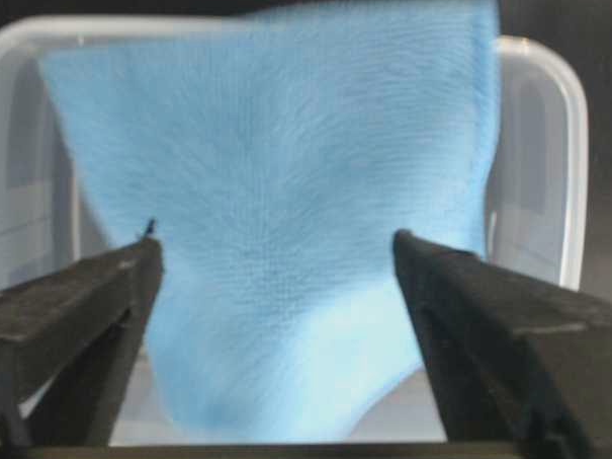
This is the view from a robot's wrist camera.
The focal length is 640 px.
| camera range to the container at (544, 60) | 23.9 cm. |
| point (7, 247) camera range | 26.7 cm. |
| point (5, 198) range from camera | 26.5 cm. |
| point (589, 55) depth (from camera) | 29.0 cm. |
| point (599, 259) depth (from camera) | 30.3 cm. |
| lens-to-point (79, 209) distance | 29.2 cm. |
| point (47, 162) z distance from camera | 28.0 cm. |
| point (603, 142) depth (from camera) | 29.6 cm. |
